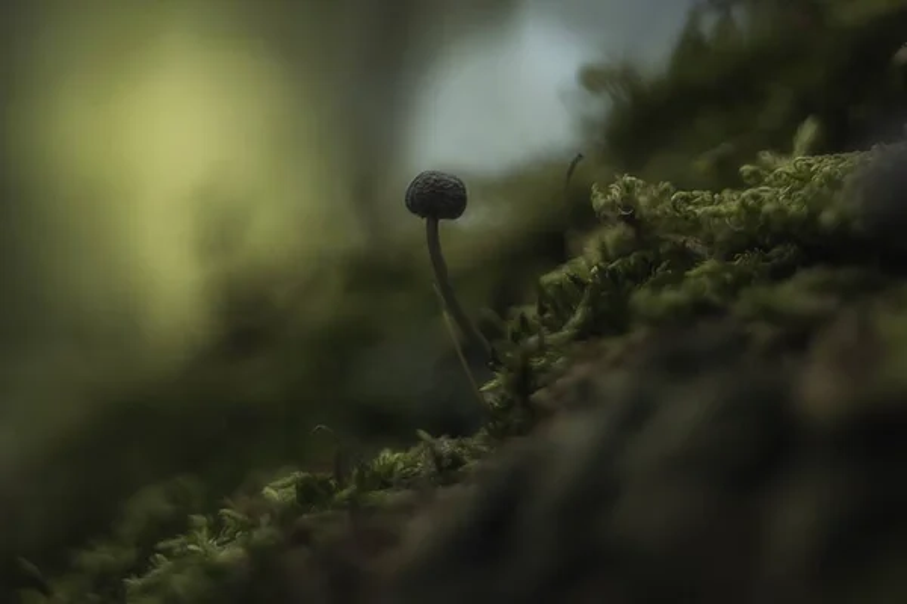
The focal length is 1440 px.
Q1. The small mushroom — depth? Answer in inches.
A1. 6.0 in

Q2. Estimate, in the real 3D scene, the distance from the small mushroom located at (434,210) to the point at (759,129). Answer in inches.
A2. 1.7 in

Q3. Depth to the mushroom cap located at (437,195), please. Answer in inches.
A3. 6.0 in

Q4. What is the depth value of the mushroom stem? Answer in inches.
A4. 6.0 in

